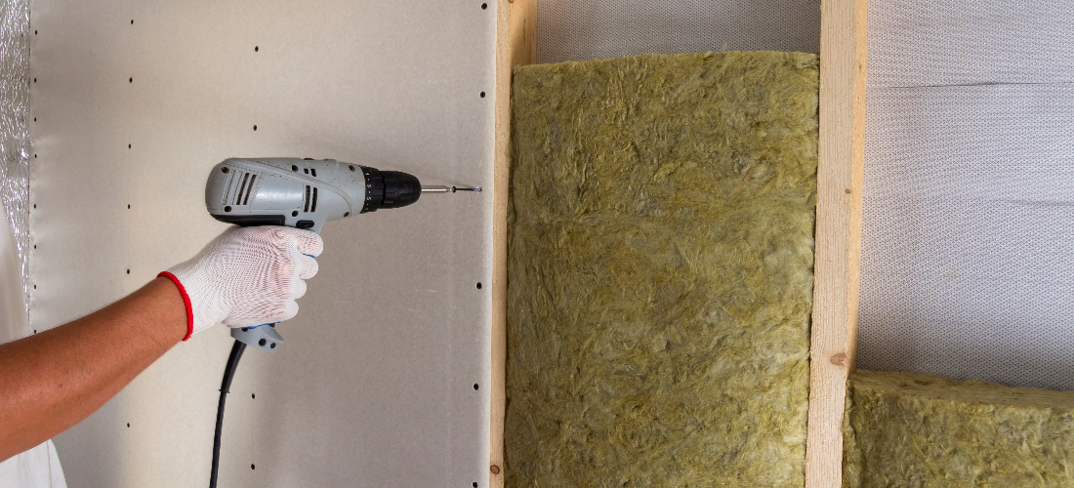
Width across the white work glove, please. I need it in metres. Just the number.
0.109
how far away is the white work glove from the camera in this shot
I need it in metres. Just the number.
0.851
